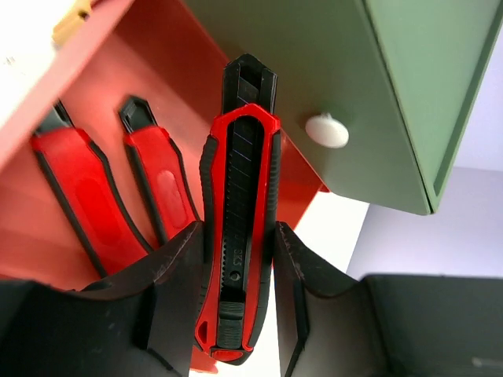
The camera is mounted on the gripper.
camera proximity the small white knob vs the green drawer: the green drawer
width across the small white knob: 2.3 cm
